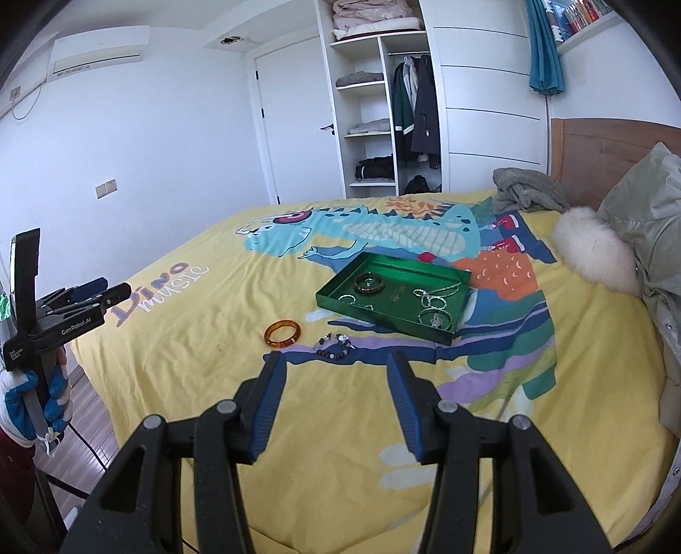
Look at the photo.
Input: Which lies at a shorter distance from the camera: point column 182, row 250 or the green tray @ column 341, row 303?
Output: green tray @ column 341, row 303
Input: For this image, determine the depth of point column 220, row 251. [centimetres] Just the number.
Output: 97.2
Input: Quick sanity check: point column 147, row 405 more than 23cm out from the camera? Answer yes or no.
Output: Yes.
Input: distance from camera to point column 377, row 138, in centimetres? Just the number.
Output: 194.9
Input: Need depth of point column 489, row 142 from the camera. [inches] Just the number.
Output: 48.5
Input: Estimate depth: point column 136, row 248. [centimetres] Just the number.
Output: 149.9
